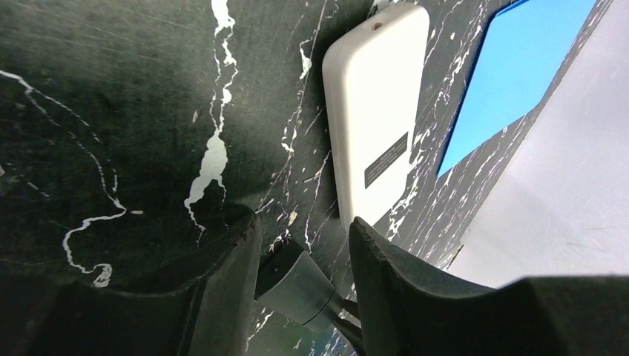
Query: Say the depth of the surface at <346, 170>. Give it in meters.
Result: I'd say 0.159 meters.
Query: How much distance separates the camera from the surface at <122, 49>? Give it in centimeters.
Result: I'd say 7.7 centimeters.
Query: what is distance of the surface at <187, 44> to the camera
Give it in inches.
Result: Somewhere near 3.4 inches.
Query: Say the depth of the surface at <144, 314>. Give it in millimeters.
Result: Depth: 48 millimeters.
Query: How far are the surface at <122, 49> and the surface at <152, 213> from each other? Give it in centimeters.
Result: Approximately 5.4 centimeters.
